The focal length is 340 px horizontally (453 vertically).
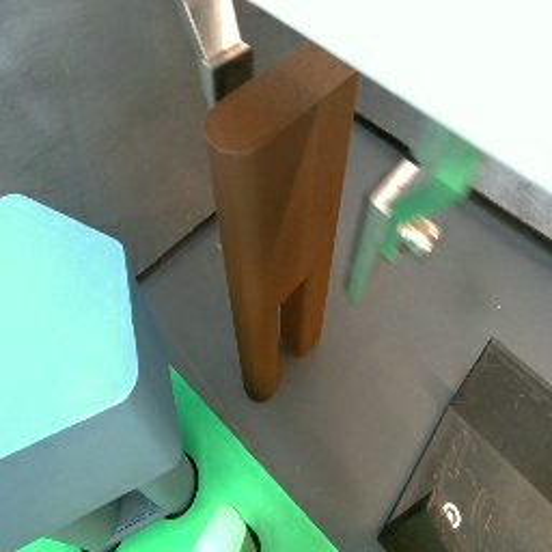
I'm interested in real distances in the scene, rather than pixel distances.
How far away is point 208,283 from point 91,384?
20.0 cm

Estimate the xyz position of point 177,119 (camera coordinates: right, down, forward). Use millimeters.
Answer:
(-74, -97, 273)

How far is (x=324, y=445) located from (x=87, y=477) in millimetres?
157

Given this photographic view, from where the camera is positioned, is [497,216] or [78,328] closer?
[78,328]

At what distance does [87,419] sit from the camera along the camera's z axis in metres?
0.066

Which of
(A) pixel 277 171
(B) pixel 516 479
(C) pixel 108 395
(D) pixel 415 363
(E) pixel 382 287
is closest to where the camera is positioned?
(C) pixel 108 395

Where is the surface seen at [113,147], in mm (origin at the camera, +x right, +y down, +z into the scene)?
(-116, -73, 249)

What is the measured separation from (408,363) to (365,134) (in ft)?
0.638

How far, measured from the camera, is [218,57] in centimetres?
12.6

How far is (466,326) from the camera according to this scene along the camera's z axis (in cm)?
24.5

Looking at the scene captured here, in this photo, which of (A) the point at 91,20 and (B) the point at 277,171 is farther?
(A) the point at 91,20

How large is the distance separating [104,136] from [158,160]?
40 mm

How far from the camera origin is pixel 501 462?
0.196 metres

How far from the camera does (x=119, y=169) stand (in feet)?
0.827

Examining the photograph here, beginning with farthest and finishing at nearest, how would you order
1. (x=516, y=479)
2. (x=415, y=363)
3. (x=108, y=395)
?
1. (x=415, y=363)
2. (x=516, y=479)
3. (x=108, y=395)

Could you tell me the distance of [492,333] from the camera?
24.3 cm

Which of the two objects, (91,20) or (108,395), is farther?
(91,20)

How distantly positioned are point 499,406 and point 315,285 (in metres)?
0.122

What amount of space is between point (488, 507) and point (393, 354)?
0.272ft

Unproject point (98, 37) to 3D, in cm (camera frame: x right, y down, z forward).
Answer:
(-12.4, -13.1, 24.2)

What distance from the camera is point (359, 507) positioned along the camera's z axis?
0.194 m

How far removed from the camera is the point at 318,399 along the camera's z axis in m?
0.223

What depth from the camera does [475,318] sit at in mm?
249
